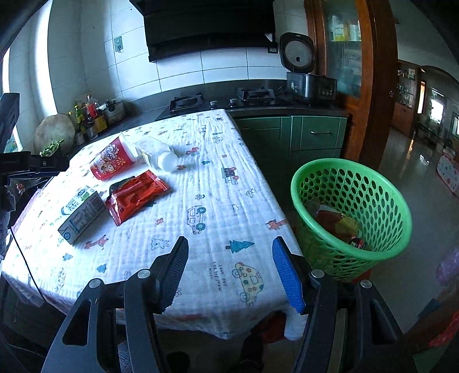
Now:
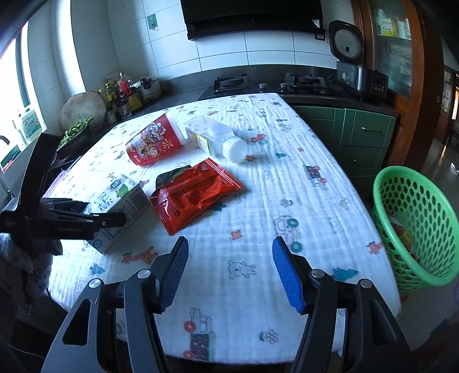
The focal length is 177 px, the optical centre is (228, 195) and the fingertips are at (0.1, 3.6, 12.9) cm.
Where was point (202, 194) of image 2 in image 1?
[140, 196]
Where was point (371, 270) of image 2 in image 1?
[268, 242]
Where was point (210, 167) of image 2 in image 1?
[148, 176]
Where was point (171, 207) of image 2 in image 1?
[118, 206]
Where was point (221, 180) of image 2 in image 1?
[154, 185]
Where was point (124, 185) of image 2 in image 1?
[87, 192]
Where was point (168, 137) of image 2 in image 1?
[121, 156]
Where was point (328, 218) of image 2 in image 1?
[232, 205]
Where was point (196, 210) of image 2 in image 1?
[135, 207]
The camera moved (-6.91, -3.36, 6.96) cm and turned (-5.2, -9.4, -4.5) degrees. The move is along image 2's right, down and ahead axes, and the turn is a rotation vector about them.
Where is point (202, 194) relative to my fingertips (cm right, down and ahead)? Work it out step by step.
Same point in image 1: (140, 196)
Lens distortion: too large to triangulate
Depth by eye ≈ 22.7 cm
Right of the camera = (x - centre x) * depth / focal length = (202 - 228) * 22.7 / 177 = -3.3 cm
Down from the camera = (y - centre y) * depth / focal length = (194 - 195) * 22.7 / 177 = -0.1 cm
From the fingertips = (right, down, depth) - fingertips = (-3.3, -0.1, 22.7) - (0.1, 3.6, 12.9) = (-3.4, -3.7, 9.8) cm
If I closed now, would that point be between the fingertips? no
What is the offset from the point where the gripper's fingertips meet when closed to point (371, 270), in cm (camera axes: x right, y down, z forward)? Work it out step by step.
Same point in image 1: (268, 242)
Lens distortion: too large to triangulate
Depth by eye ≈ 12.2 cm
Right of the camera ≈ 14.4 cm
Down from the camera ≈ 7.6 cm
From the fingertips = (right, down, depth) - fingertips = (14.4, 7.6, 12.2) - (0.1, 3.6, 12.9) = (14.3, 4.0, -0.7) cm
If I closed now, would that point be between the fingertips? no
